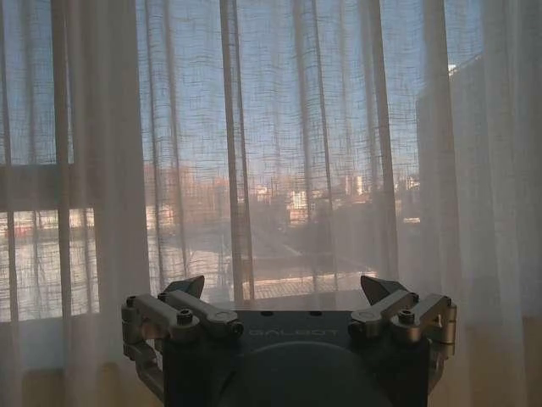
The camera depth at the point at column 226, row 330 is 4 inches.
